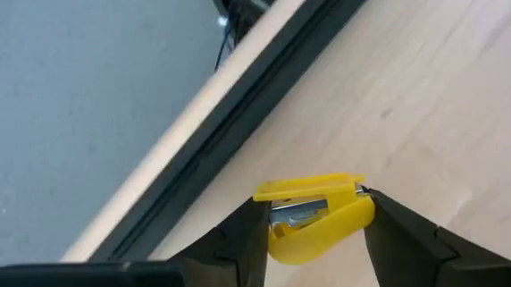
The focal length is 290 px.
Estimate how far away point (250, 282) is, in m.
0.072
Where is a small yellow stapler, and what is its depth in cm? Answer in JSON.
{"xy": [314, 226], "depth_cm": 9.2}
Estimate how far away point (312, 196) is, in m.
0.096
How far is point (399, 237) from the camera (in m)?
0.075
